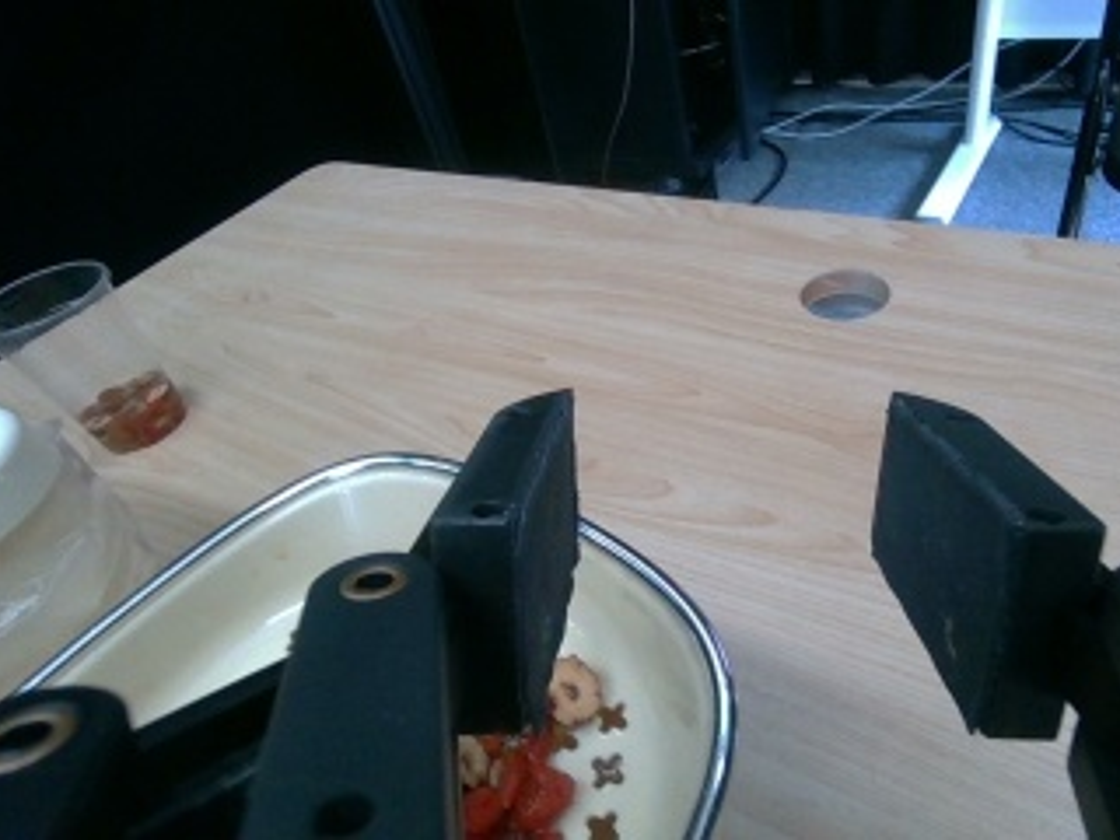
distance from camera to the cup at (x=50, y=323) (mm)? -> 390
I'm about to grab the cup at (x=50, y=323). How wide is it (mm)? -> 60
